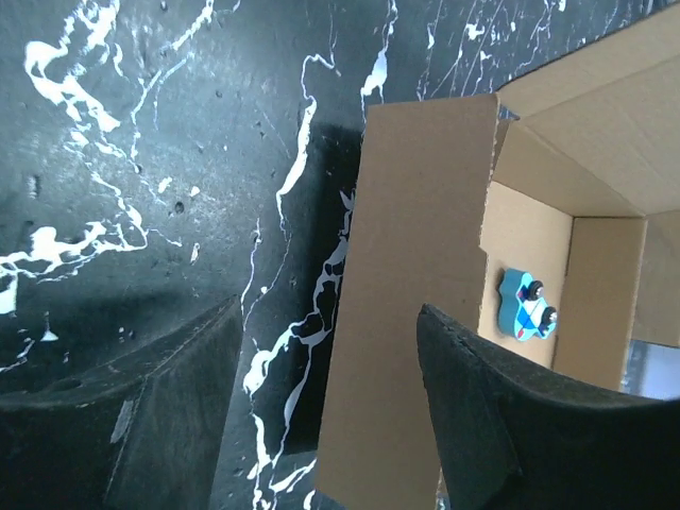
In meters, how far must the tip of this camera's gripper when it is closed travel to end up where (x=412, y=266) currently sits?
0.044

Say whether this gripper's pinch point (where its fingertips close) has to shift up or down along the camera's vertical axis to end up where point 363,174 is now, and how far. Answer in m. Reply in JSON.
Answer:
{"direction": "up", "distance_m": 0.056}

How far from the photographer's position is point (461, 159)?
0.162 meters

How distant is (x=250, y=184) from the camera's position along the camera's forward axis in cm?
17.9

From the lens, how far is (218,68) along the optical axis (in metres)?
0.164

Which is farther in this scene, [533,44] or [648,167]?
[533,44]

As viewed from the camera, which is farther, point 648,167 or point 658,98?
point 648,167

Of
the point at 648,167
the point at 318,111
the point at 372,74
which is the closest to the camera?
the point at 318,111

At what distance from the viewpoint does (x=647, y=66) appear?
15.4 cm

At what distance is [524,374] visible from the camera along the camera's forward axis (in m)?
0.082

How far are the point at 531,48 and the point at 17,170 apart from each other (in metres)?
0.349

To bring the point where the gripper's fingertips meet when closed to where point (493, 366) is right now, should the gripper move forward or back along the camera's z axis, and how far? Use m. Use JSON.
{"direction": "back", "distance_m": 0.063}

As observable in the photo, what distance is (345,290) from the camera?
0.623 feet

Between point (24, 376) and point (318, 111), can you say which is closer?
point (24, 376)

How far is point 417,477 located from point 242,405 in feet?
0.265

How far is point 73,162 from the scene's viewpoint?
13.6 centimetres

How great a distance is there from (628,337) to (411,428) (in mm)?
309

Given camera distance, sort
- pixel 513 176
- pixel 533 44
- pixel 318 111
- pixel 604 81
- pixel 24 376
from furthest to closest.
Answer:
pixel 533 44 > pixel 513 176 > pixel 318 111 > pixel 604 81 > pixel 24 376

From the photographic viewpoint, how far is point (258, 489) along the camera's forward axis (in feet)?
0.653

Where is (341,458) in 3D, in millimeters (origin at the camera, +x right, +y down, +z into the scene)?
(4, 90, 187)

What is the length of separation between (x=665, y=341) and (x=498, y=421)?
2.086 ft

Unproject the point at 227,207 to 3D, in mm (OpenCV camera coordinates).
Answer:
(-43, -21, 174)

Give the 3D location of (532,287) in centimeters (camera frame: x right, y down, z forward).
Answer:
(14.9, 2.2, 30.9)

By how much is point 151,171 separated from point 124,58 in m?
0.039

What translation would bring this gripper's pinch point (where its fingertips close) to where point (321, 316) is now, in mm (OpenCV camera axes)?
(-4, 11, 64)

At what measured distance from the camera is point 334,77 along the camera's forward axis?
7.94 inches

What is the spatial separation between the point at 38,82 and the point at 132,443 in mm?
119
